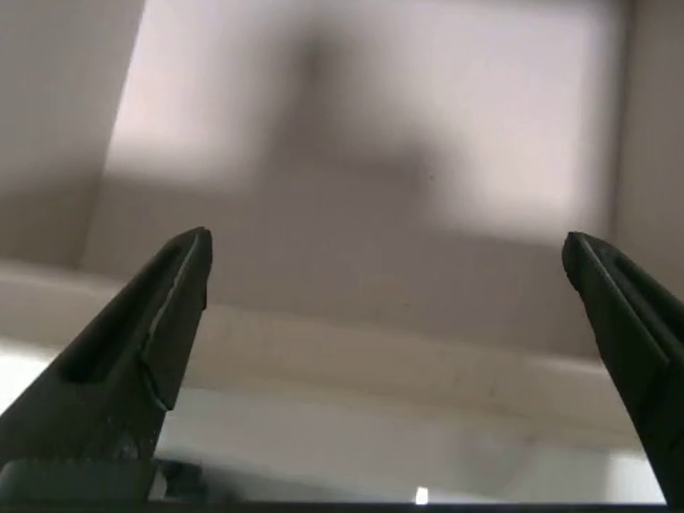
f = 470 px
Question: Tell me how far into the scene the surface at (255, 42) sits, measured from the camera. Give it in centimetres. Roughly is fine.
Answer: 30 centimetres

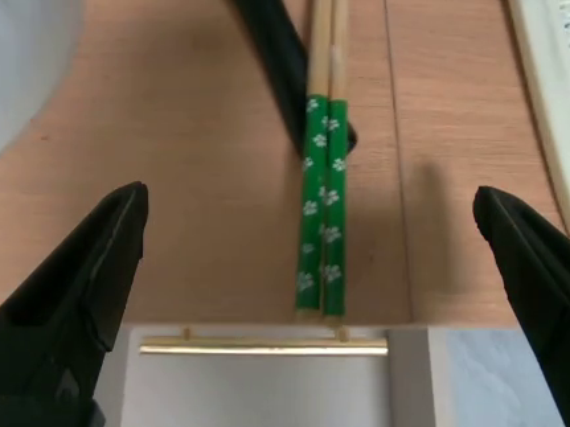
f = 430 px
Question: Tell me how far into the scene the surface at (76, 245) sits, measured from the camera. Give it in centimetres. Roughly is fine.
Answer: 9 centimetres

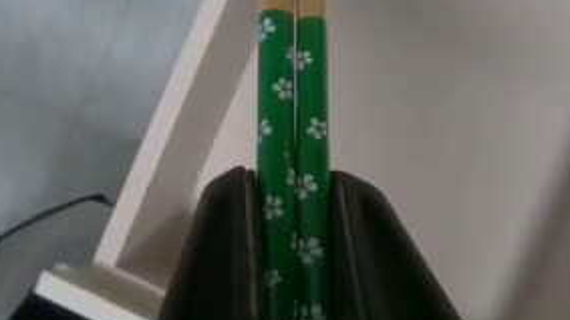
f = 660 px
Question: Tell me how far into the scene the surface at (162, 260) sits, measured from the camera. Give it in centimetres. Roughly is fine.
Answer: 61 centimetres

